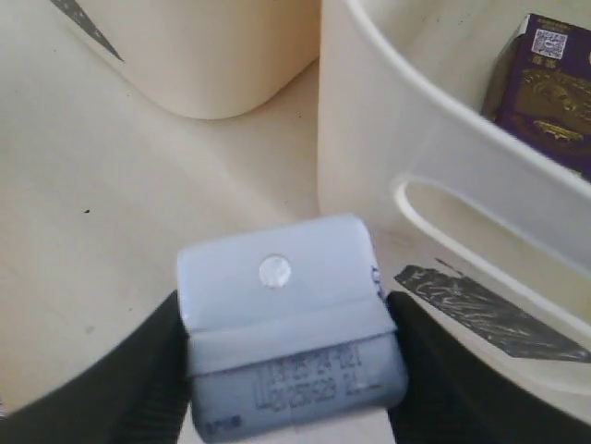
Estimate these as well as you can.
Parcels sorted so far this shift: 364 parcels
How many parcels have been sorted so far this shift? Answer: So far this shift, 364 parcels have been sorted.
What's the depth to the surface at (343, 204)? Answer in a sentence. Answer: The range from the camera to the surface at (343, 204) is 14.4 cm.
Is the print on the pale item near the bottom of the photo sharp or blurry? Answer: The print on it is blurry.
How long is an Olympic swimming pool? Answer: 50 metres
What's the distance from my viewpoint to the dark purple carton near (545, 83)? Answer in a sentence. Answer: The depth of the dark purple carton near (545, 83) is 20.4 cm.
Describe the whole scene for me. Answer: A dark gripper holds a pale, box-like item with printed numbers on its end, above a light-coloured surface. Off-white bins stand around it, and the one on the right has a dark purple box inside.
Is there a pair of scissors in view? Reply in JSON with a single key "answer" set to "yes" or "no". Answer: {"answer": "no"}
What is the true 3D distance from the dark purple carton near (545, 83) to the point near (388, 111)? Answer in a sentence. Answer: The distance of the dark purple carton near (545, 83) from the point near (388, 111) is about 15.6 cm.
